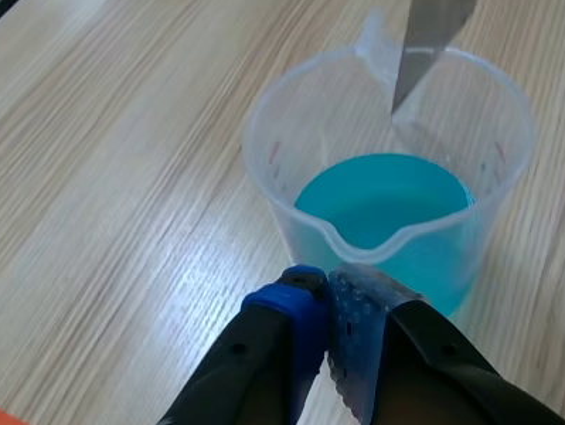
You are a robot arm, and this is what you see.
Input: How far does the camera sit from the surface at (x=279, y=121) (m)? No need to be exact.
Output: 0.21 metres.
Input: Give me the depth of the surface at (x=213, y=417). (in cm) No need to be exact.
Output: 7 centimetres.
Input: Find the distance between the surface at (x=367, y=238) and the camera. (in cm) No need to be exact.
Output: 24 centimetres.
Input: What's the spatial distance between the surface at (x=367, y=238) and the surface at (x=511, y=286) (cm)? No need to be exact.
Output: 7 centimetres.
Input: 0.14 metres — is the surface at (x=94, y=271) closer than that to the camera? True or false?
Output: False.
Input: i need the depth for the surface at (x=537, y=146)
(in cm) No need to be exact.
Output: 28 centimetres.
